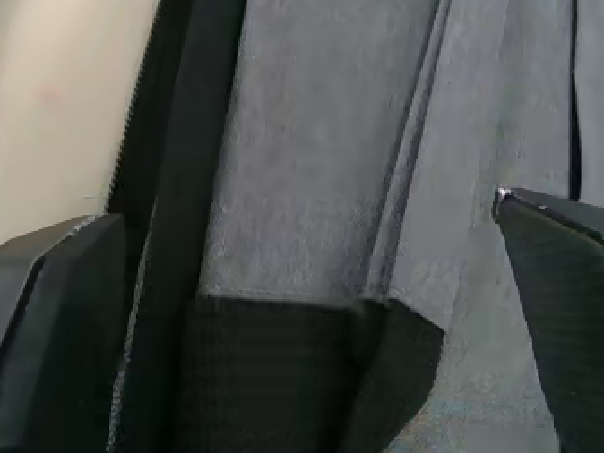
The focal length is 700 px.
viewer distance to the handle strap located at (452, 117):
6 in.
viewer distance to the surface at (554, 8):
8 in.
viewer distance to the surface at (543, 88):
7 in.
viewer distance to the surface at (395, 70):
6 in.
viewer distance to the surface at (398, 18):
6 in.
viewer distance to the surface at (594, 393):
3 in.
